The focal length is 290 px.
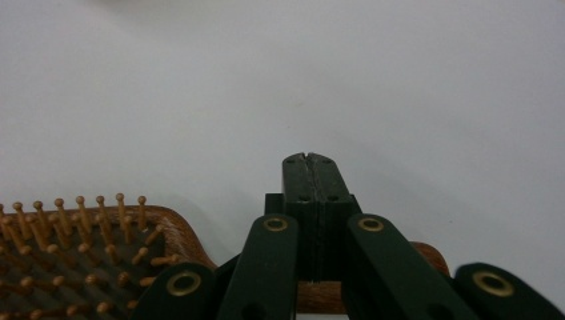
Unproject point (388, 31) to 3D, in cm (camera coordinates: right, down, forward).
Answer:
(7.9, -9.5, 21.3)

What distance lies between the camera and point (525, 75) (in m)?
0.21

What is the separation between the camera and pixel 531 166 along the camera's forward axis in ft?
0.57

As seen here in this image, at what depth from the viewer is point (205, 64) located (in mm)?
186

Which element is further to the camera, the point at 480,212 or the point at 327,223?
the point at 480,212

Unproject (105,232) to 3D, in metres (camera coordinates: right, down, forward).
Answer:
(-0.062, 0.026, 0.101)

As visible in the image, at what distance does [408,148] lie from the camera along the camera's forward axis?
172mm

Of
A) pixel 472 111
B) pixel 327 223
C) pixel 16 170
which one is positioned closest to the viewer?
pixel 327 223

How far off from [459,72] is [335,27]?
0.09 m

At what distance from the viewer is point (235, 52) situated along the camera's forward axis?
0.631 ft

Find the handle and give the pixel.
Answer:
(431,256)

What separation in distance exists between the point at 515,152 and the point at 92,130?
0.25 meters

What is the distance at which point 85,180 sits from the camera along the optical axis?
0.15 metres

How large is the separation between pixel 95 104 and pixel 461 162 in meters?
0.22

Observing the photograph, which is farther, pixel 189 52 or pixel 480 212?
pixel 189 52

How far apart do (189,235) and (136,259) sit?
0.03 metres

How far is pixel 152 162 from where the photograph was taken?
156mm

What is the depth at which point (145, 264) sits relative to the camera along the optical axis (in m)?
0.10
